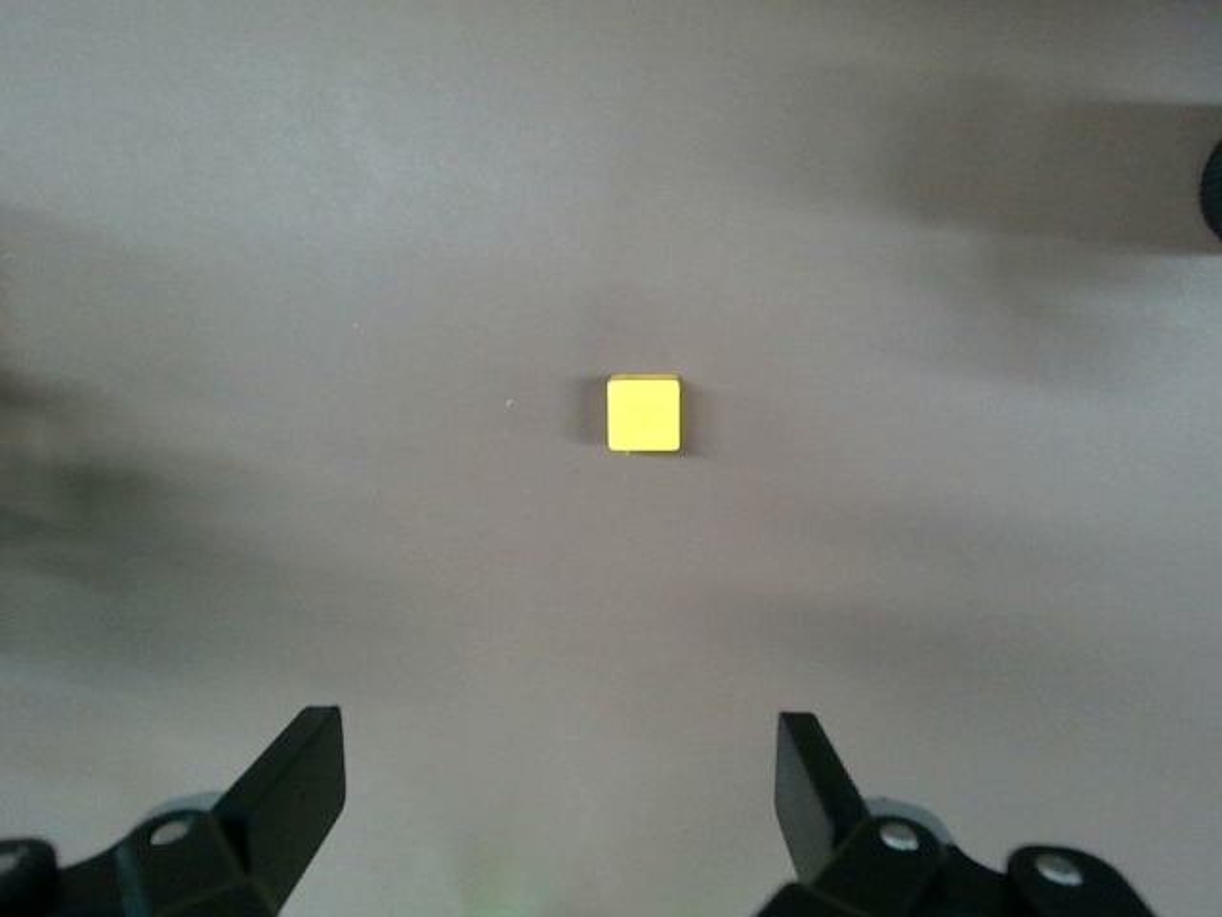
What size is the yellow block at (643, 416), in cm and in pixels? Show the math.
True span: about 5.1 cm
Edges: (643, 375), (643, 449)
Span in pixels = 449 - 375 = 74 px
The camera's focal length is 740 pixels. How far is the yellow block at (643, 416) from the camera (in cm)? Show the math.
Depth = focal length * true span / span in pixels = 740 * 5.1 / 74 = 51.0 cm
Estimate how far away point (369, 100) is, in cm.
52.5
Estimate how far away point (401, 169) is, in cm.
53.4
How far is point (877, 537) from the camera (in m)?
0.568
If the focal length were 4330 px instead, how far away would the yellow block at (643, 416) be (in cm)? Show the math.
Depth = focal length * true span / span in pixels = 4330 * 5.1 / 74 = 298.4 cm
